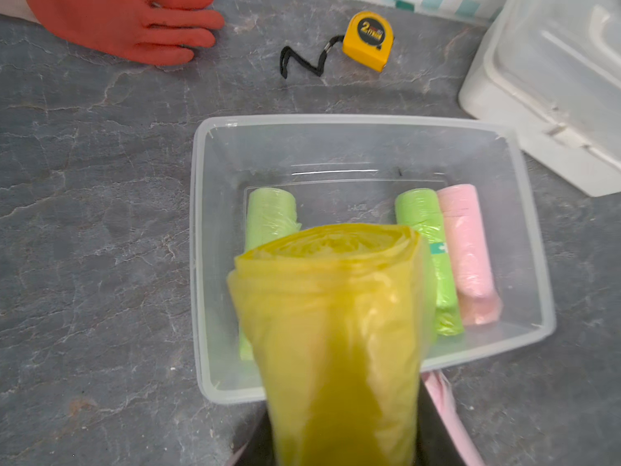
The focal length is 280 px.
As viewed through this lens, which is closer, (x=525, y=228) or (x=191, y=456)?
(x=525, y=228)

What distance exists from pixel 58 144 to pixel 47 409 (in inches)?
8.87

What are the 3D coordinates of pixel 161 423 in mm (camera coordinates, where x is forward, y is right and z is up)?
(271, -131, -160)

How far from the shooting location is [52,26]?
1.025ft

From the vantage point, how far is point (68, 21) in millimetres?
313

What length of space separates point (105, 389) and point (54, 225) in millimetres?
148

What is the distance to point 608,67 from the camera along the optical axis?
232 millimetres

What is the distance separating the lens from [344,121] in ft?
0.775

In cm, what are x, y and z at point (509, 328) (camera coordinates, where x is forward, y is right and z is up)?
(24.1, 19.1, -8.5)

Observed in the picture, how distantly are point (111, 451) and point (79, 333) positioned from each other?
0.100m

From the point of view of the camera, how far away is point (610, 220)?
34.9 centimetres

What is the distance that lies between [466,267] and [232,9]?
1.283 ft

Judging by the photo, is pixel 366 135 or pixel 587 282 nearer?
pixel 366 135

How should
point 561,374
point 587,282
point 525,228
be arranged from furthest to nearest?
point 587,282 → point 561,374 → point 525,228

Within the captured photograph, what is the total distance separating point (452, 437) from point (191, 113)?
0.348 meters

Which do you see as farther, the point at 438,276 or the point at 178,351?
the point at 178,351

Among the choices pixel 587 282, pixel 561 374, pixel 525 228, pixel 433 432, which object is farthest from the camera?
pixel 587 282

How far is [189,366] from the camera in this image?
11.04 inches

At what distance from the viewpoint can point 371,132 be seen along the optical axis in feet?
0.839

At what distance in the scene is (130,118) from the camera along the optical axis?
0.314 meters

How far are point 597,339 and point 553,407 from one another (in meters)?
0.110

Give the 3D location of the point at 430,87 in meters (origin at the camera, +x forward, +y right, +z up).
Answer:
(0.356, 0.165, 0.186)

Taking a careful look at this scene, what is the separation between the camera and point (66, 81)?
31.5cm
